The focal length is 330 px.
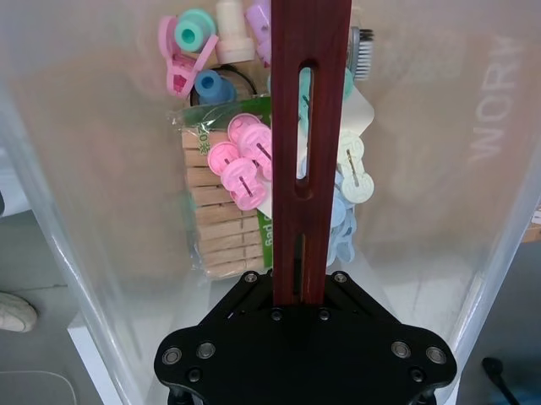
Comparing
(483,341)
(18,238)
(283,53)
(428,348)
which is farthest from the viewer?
(483,341)

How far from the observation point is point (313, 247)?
11.9cm

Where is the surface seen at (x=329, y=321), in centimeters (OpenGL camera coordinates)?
(2.2, -4.3, -12.0)

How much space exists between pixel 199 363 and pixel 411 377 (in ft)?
0.22

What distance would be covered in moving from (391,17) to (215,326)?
316mm

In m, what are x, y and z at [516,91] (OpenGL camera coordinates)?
(0.260, 0.117, -0.345)

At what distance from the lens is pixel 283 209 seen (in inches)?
4.35

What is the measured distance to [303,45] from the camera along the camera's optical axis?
0.09m

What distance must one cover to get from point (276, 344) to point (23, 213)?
1.08m

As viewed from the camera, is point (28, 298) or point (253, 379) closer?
point (253, 379)

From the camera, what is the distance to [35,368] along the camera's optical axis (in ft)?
3.77

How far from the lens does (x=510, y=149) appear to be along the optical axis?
37.3 centimetres

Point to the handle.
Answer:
[311, 126]

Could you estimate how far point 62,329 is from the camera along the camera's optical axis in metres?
1.09

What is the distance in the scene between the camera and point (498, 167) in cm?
38.1

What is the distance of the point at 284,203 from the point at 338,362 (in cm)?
5.4

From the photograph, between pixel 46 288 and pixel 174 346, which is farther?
pixel 46 288

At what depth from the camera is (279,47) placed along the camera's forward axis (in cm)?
8.8
